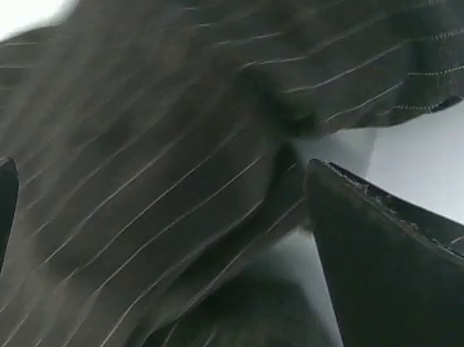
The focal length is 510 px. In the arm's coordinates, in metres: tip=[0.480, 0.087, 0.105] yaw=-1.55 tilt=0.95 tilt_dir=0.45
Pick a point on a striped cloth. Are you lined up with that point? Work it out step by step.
Striped cloth: pixel (262, 123)
Spot straight below the gripper: (207, 149)
Error right in the image ≈ 0.017 m
Error up in the image ≈ 0.010 m
Image right, in the arm's axes = (cos(yaw), sin(yaw)) = (cos(-1.55), sin(-1.55)) = (0.021, -1.000)
Image up, in the arm's axes = (-sin(yaw), cos(yaw)) = (1.000, 0.021)
Move = error right × image right + error up × image up = 0.017 × (0.021, -1.000) + 0.010 × (1.000, 0.021) = (0.010, -0.017) m
Goal = tip + move = (0.480, 0.087) + (0.010, -0.017) = (0.490, 0.070) m
Length of the move = √(0.010² + (-0.017)²) = 0.01972 m
Lined up (within 0.02 m)? 0.01972 < 0.02, so yes
